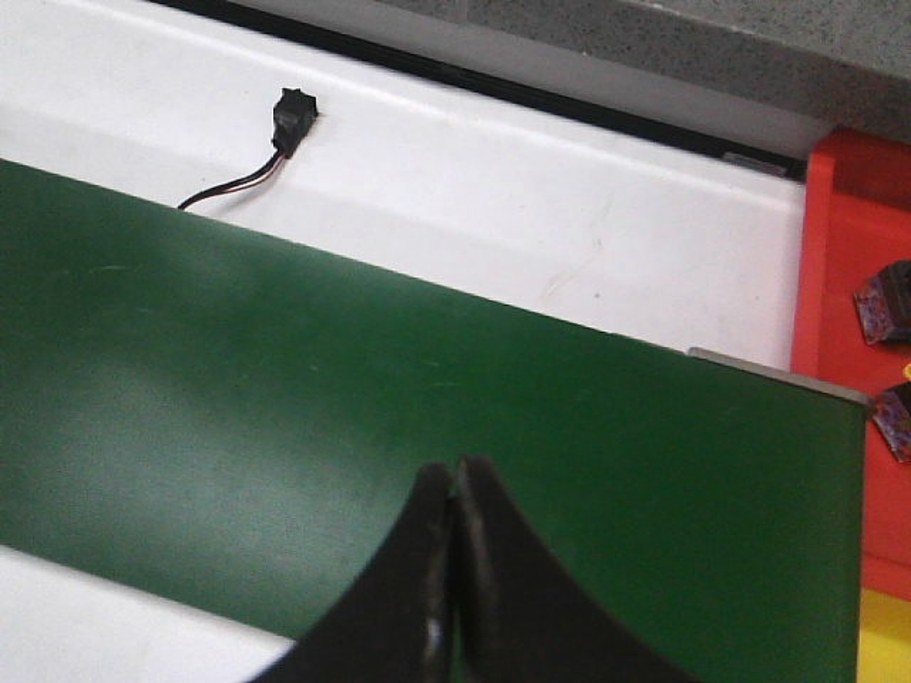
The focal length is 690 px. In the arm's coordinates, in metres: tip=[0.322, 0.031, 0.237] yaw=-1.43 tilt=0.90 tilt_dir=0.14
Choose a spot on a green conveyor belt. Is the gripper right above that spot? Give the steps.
Green conveyor belt: at (229, 397)
Going straight down, the gripper lands at: (465, 635)
Offset right in the image ≈ -0.090 m
Offset up in the image ≈ 0.087 m
Image right, in the arm's axes = (cos(yaw), sin(yaw)) = (cos(-1.43), sin(-1.43)) = (0.140, -0.990)
Image up, in the arm's axes = (-sin(yaw), cos(yaw)) = (0.990, 0.140)
Move = offset right × image right + offset up × image up = -0.090 × (0.140, -0.990) + 0.087 × (0.990, 0.140) = (0.074, 0.101) m
Goal = tip + move = (0.322, 0.031) + (0.074, 0.101) = (0.396, 0.132) m
Length of the move = √(0.074² + 0.101²) = 0.125 m
Lined up (within 0.02 m)? 0.125 ≥ 0.02, so no
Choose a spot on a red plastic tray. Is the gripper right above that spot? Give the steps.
Red plastic tray: at (859, 184)
Going straight down, the gripper lands at: (465, 635)
Offset right in the image ≈ 0.236 m
Offset up in the image ≈ 0.240 m
Image right, in the arm's axes = (cos(yaw), sin(yaw)) = (cos(-1.43), sin(-1.43)) = (0.140, -0.990)
Image up, in the arm's axes = (-sin(yaw), cos(yaw)) = (0.990, 0.140)
Move = offset right × image right + offset up × image up = 0.236 × (0.140, -0.990) + 0.240 × (0.990, 0.140) = (0.271, -0.200) m
Goal = tip + move = (0.322, 0.031) + (0.271, -0.200) = (0.593, -0.169) m
Length of the move = √(0.271² + (-0.200)²) = 0.337 m
Lined up (within 0.02 m)? 0.337 ≥ 0.02, so no
